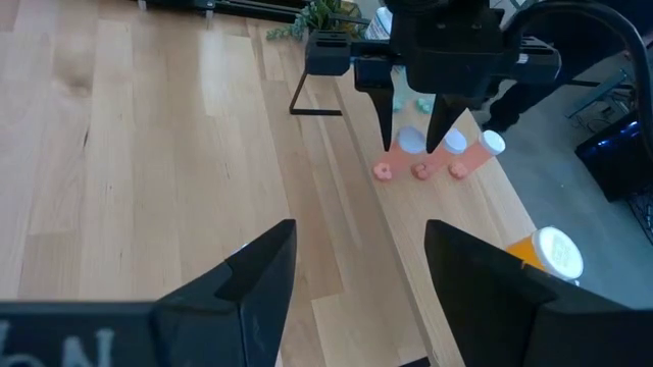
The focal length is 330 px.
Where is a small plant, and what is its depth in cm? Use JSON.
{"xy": [311, 18], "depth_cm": 59.8}
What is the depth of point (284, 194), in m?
0.463
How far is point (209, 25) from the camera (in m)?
0.587
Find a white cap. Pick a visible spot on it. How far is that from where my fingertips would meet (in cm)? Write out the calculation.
Where the fingertips would meet: at (356, 235), depth ≈ 10.9 cm
White cap: at (491, 139), depth ≈ 33.6 cm
Ahead = object depth − fingertip depth = 33.6 − 10.9 = 22.7 cm
Right of the fingertips ≈ 16.0 cm
Down from the fingertips ≈ -6.0 cm
Total distance = √(ahead² + right² + down²) = √(22.7² + 16.0² + (-6.0)²) = 28.4 cm
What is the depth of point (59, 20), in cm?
48.3
